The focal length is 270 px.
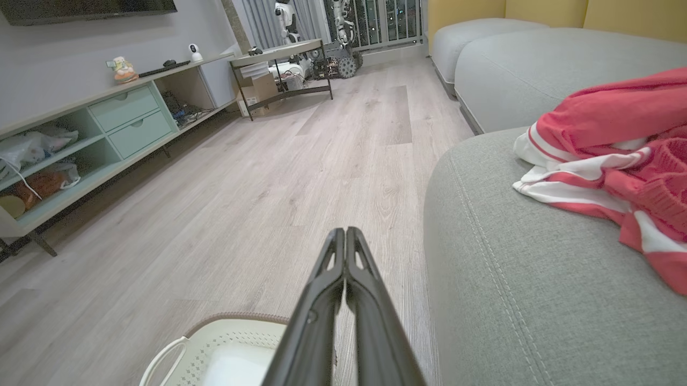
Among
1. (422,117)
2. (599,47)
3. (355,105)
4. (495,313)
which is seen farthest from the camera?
(355,105)

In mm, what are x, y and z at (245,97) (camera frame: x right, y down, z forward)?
(-830, -818, 2279)

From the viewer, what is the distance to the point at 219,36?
2671mm

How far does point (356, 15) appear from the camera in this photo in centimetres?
331.7

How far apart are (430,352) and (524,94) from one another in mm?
689

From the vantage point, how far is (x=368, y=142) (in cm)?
143.3

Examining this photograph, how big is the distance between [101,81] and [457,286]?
7.427ft

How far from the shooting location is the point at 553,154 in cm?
29.6

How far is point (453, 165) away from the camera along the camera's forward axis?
445 millimetres

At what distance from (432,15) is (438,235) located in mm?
2743

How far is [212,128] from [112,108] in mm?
989

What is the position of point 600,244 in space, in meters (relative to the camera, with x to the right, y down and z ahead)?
(0.233, 0.046, 0.238)

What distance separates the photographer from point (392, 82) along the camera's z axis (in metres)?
2.460

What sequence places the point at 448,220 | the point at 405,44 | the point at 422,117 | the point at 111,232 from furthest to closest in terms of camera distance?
the point at 405,44 > the point at 422,117 > the point at 111,232 > the point at 448,220

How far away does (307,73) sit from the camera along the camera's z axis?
3393mm

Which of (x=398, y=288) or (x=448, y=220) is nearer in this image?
(x=448, y=220)

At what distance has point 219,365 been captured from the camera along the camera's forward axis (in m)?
0.508

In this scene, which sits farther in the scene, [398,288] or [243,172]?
[243,172]

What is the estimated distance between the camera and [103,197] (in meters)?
1.546

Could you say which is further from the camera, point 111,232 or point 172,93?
point 172,93

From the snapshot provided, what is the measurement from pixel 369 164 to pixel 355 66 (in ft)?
7.705

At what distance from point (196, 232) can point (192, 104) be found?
61.13 inches

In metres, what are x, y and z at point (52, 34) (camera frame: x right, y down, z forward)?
(-1.591, -0.878, 1.386)
